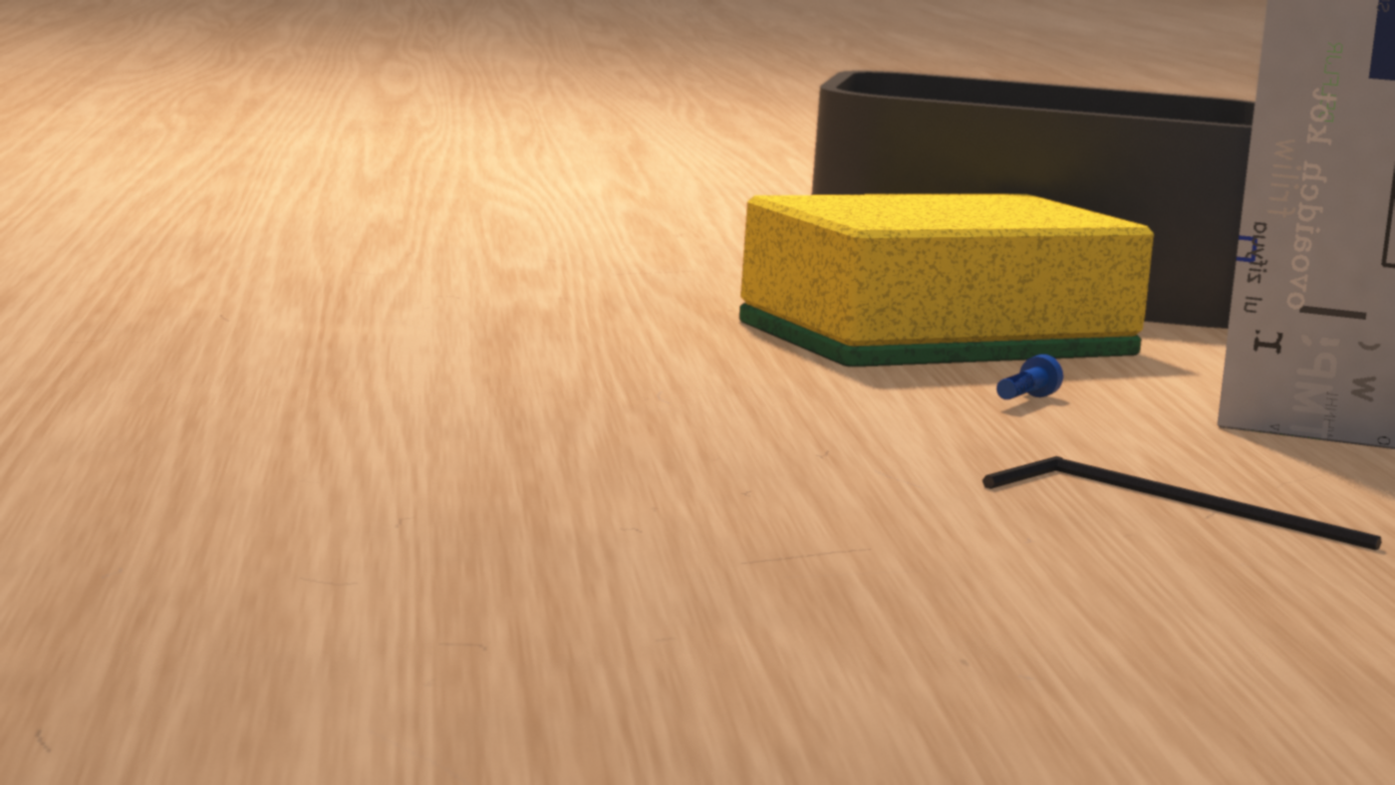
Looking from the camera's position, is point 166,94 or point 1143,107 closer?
point 1143,107

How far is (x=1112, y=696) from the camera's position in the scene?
1.334ft

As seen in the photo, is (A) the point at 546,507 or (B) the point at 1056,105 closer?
(A) the point at 546,507

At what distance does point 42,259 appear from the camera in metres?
0.746

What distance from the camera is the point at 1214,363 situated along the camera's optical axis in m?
0.708

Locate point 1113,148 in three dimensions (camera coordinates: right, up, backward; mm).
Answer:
(135, 79, -760)

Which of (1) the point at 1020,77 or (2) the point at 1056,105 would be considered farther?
(1) the point at 1020,77

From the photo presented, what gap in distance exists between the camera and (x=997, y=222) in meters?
0.691

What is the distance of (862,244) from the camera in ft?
2.156

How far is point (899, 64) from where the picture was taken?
178.9cm

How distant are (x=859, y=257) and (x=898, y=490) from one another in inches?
5.41

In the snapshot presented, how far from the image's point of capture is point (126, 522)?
469mm

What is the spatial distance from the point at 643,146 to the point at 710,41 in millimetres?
759

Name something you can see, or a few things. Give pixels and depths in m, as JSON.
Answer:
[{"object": "hex key", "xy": [1184, 498], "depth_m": 0.540}]

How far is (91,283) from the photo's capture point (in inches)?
28.05

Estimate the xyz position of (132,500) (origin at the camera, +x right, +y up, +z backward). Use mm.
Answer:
(-117, -22, -485)

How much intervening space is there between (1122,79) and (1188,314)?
106.1 cm

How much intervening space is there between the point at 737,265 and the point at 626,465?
0.293 meters
